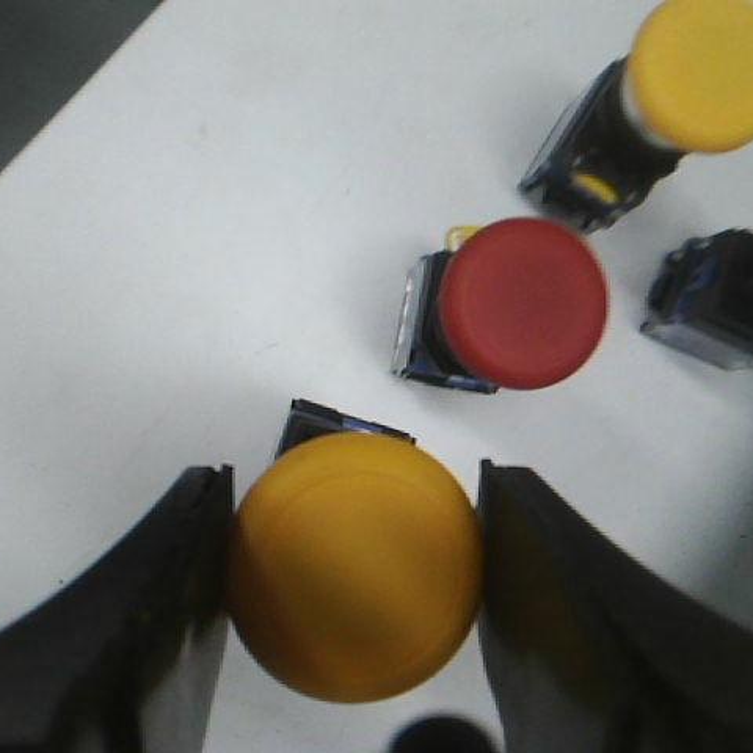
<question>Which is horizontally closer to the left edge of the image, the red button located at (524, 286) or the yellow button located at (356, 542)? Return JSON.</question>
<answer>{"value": "the yellow button"}</answer>
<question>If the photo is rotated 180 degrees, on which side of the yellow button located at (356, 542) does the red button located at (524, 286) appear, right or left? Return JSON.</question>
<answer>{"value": "left"}</answer>
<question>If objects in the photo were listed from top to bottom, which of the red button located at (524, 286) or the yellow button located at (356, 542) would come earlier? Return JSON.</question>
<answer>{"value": "the red button"}</answer>
